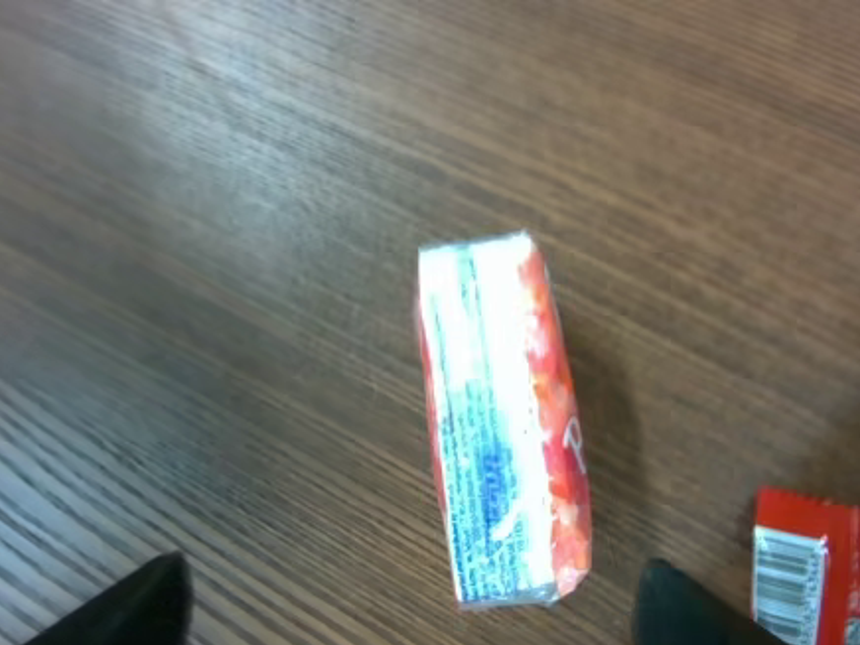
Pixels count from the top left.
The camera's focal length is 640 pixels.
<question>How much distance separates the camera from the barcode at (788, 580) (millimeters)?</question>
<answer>157 millimeters</answer>
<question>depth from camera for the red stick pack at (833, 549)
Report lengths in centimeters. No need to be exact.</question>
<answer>16 centimeters</answer>
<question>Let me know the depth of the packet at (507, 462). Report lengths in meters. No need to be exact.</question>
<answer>0.12 meters</answer>
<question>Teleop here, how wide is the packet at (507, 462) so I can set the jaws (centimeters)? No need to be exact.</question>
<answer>3 centimeters</answer>
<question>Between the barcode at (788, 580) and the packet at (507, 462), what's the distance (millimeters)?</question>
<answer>90 millimeters</answer>
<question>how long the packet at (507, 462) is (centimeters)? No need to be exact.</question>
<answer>7 centimeters</answer>
